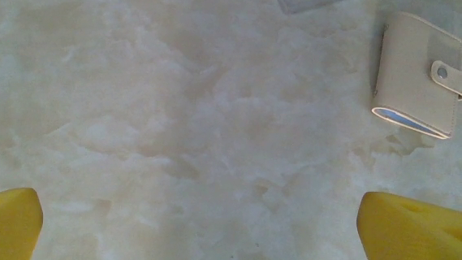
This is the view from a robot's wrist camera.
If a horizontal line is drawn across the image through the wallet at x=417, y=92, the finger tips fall below it.
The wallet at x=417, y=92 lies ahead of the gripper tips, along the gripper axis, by 18.3 centimeters.
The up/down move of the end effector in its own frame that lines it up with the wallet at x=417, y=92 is 5.2 centimeters down.
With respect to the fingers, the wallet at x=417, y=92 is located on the right.
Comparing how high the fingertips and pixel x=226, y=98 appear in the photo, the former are lower.
